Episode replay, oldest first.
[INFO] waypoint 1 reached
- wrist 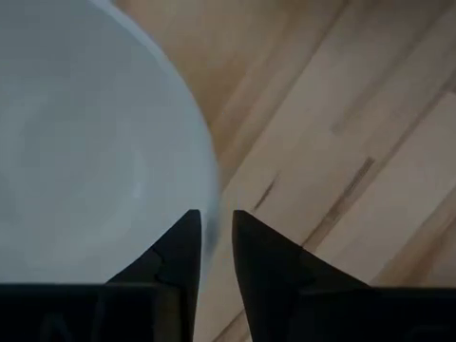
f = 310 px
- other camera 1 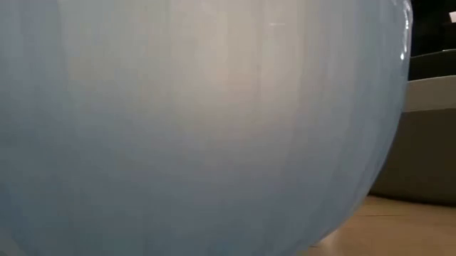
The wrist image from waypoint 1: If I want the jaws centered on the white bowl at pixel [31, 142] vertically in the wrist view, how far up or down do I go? Up by 0.5 inches
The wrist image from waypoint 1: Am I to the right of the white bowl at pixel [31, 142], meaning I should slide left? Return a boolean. True
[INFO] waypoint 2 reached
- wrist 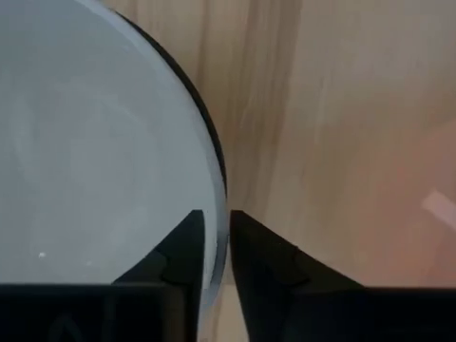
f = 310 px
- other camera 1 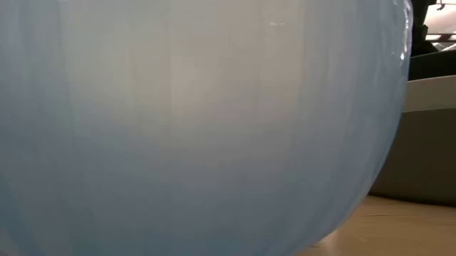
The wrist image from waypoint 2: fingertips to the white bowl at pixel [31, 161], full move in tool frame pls Left by 4.0 inches, up by 0.1 inches, forward by 2.6 inches
